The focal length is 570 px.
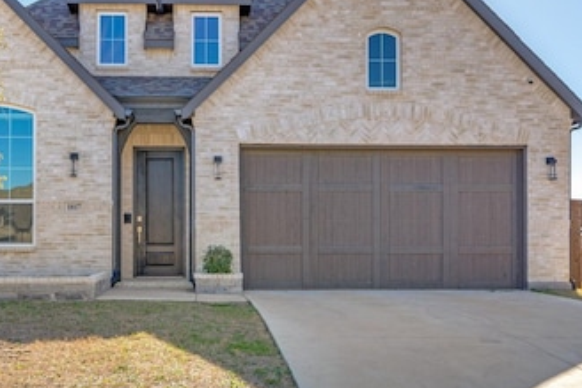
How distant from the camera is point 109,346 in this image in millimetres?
6368

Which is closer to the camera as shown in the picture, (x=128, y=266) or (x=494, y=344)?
(x=494, y=344)

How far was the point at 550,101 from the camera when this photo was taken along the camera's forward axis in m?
12.5

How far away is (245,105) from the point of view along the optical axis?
11.6m

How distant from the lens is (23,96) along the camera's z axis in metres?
10.9

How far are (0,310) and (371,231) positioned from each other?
7.16m

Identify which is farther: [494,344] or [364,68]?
[364,68]

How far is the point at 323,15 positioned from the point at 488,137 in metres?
4.16

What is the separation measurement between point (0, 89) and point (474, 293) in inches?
397

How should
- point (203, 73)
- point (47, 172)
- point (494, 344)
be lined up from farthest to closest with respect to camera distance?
point (203, 73)
point (47, 172)
point (494, 344)

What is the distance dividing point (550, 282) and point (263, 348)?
26.1ft

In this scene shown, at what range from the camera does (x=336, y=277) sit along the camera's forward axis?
11585 mm

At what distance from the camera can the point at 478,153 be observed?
40.6 feet

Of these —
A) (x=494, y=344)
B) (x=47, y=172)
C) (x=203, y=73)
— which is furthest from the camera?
(x=203, y=73)

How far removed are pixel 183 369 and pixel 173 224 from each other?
281 inches

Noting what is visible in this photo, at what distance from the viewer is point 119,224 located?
11.8m

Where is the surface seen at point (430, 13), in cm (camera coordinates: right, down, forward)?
(274, -364, 1237)

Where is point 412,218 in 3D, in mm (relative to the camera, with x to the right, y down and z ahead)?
(2414, 536, 11970)

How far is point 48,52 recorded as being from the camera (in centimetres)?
1103

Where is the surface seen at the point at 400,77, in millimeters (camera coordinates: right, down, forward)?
(2141, -2344, 12166)

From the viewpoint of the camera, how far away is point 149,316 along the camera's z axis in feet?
26.4

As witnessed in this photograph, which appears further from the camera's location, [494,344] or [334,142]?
[334,142]

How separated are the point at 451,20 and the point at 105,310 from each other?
9.02 meters
